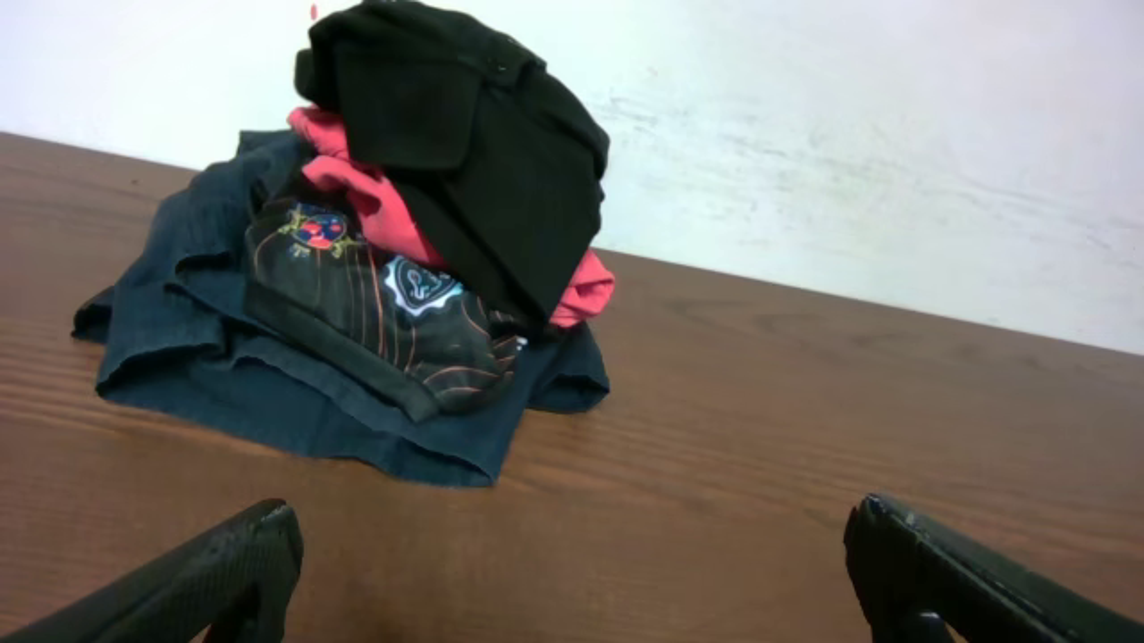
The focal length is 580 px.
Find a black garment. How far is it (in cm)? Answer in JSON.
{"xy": [478, 133], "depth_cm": 30.9}
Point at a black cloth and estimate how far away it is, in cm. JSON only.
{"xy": [197, 365], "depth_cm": 30.9}
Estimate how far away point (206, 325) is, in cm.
30.1
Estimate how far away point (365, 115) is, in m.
0.323
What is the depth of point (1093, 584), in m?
0.362
